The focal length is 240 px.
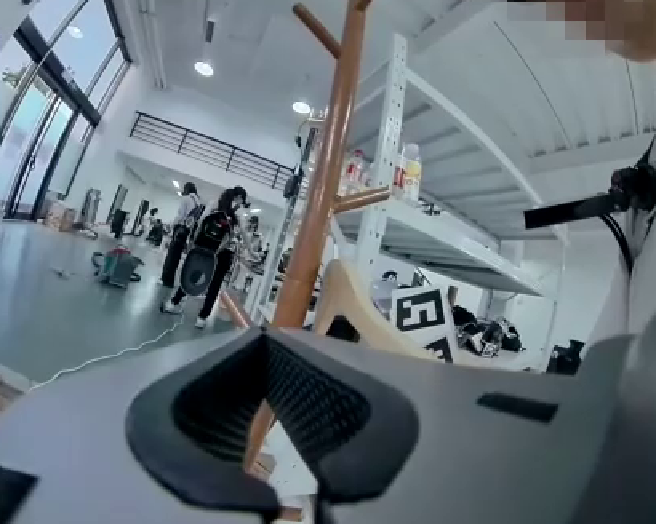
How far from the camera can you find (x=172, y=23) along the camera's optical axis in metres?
2.60

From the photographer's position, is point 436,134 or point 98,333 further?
point 98,333

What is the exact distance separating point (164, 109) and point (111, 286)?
5.45 meters

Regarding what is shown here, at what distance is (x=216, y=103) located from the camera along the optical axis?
17.396ft

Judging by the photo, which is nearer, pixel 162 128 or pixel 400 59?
pixel 400 59

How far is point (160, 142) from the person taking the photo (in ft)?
15.82

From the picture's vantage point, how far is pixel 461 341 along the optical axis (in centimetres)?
120.3

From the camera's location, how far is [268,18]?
261.6cm

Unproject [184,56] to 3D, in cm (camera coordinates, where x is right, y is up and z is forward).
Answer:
(-305.1, 467.8, 358.4)

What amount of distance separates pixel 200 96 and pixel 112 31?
9.871 ft

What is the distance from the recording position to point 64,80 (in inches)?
65.79

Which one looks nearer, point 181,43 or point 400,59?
point 400,59

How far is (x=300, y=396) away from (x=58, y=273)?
3.40 m

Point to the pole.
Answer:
(325, 162)

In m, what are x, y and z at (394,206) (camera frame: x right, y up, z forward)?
(0.162, 0.128, 0.580)

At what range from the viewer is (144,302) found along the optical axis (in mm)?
2329

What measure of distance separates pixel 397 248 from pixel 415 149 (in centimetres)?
71.8

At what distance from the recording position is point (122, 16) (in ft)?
6.61
